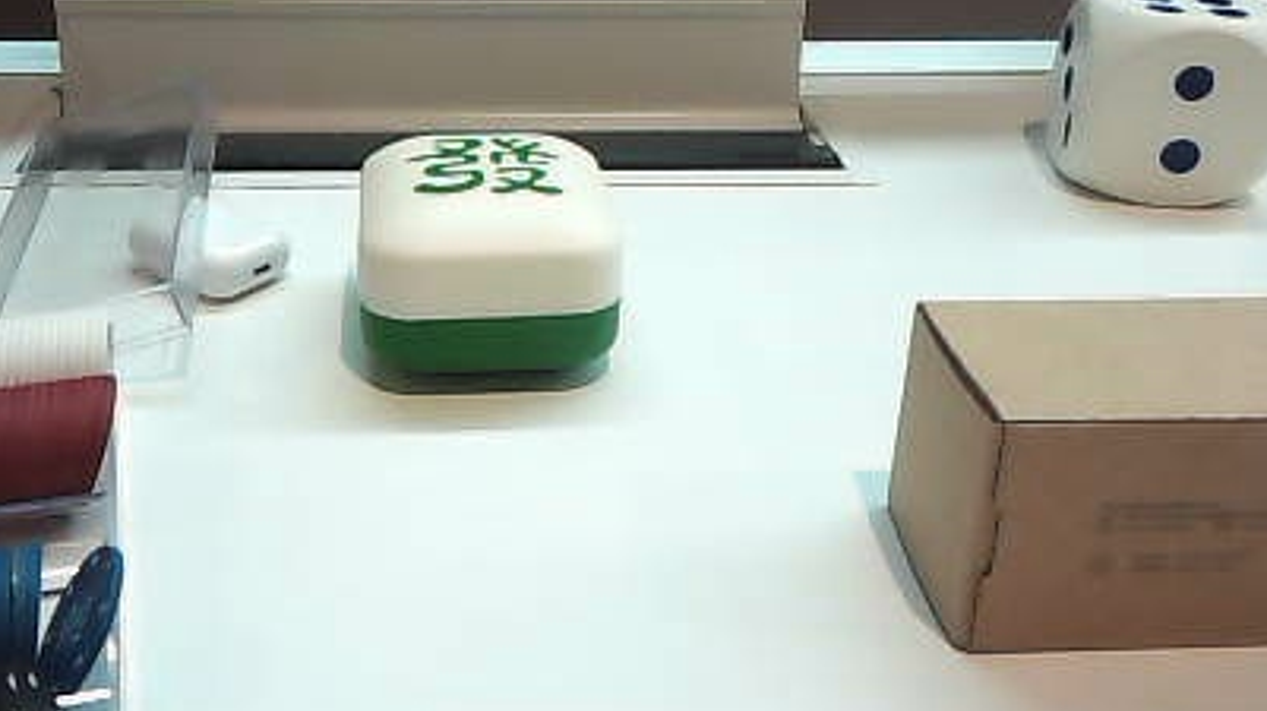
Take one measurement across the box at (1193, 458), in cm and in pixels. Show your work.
Physical size ≈ 9.0 cm
Edges: (1191, 297), (1196, 645)
Size in pixels = √((1196 - 1191)² + (645 - 297)²) = 348 px
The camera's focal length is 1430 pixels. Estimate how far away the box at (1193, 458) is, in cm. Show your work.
Distance from the camera = focal length × physical size / size in pixels = 1430 × 9.0 / 348 = 37.0 cm
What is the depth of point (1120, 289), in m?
0.544
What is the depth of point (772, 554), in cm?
39.4
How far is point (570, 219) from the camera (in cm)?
45.5
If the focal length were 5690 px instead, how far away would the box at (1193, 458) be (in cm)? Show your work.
Distance from the camera = focal length × physical size / size in pixels = 5690 × 9.0 / 348 = 147.2 cm
